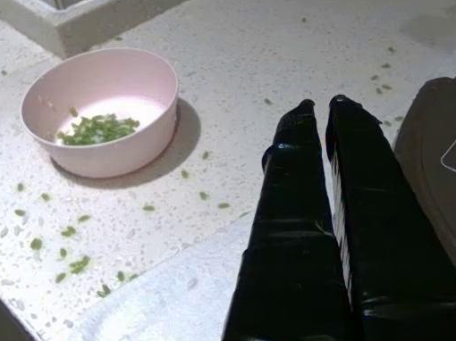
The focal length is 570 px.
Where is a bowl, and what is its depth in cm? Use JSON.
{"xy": [114, 80], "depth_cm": 48.0}
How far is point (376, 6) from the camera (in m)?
0.610
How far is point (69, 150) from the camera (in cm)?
39.5
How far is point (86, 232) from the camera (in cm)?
39.5
